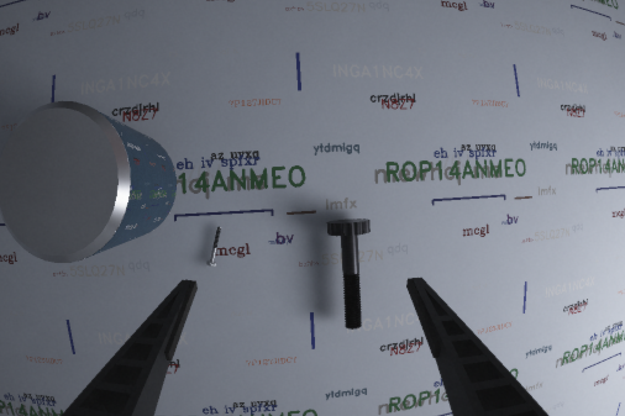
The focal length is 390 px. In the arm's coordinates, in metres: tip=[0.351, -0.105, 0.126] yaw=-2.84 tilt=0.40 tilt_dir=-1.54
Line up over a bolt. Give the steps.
Bolt: at (350, 264)
Spot straight below the gripper: (283, 247)
Error right in the image ≈ 0.043 m
Error up in the image ≈ -0.011 m
Image right, in the arm's axes = (cos(yaw), sin(yaw)) = (cos(-2.84), sin(-2.84)) = (-0.955, -0.297)
Image up, in the arm's axes = (-sin(yaw), cos(yaw)) = (0.297, -0.955)
Move = error right × image right + error up × image up = 0.043 × (-0.955, -0.297) + (-0.011) × (0.297, -0.955) = (-0.044, -0.002) m
New position = tip + move = (0.351, -0.105) + (-0.044, -0.002) = (0.307, -0.107) m
Distance to move = √((-0.044)² + (-0.002)²) = 0.044 m
Lined up already (within 0.02 m)? 0.044 ≥ 0.02, so no
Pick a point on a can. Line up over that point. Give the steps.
Can: at (80, 183)
Spot straight below the gripper: (283, 247)
Error right in the image ≈ -0.094 m
Error up in the image ≈ 0.043 m
Image right, in the arm's axes = (cos(yaw), sin(yaw)) = (cos(-2.84), sin(-2.84)) = (-0.955, -0.297)
Image up, in the arm's axes = (-sin(yaw), cos(yaw)) = (0.297, -0.955)
Move = error right × image right + error up × image up = -0.094 × (-0.955, -0.297) + 0.043 × (0.297, -0.955) = (0.103, -0.013) m
New position = tip + move = (0.351, -0.105) + (0.103, -0.013) = (0.454, -0.118) m
Distance to move = √(0.103² + (-0.013)²) = 0.104 m
Lined up already (within 0.02 m)? 0.104 ≥ 0.02, so no
